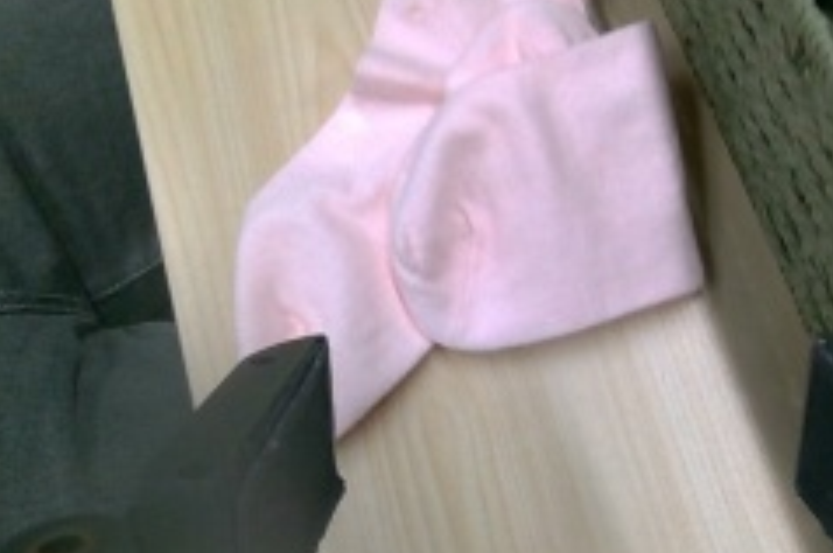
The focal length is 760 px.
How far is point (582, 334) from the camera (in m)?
0.231
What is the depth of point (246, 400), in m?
0.085
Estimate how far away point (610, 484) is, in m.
0.222
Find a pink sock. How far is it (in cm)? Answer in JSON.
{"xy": [544, 243], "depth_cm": 22.0}
